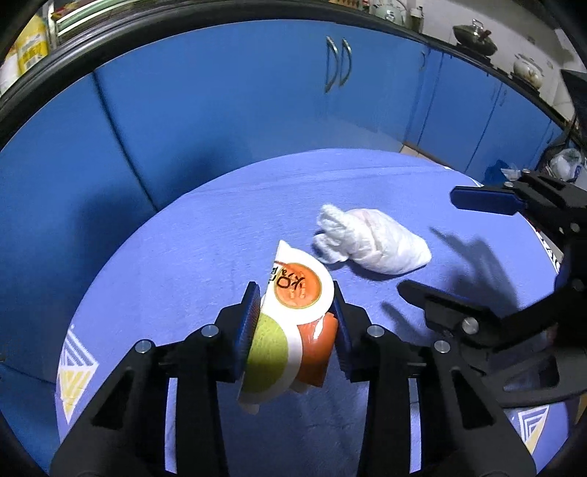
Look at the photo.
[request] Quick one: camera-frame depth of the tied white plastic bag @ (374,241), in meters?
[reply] 0.128 meters
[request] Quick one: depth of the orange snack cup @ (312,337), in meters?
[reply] 0.089 meters
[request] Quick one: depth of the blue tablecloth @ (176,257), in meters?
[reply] 0.149 meters
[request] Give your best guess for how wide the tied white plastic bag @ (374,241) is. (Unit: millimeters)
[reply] 39 millimeters
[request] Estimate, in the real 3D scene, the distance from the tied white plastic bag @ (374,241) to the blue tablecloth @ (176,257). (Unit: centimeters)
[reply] 13.5 centimeters
